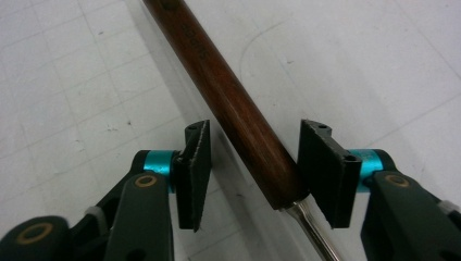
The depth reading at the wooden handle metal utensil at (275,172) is 9.0cm.
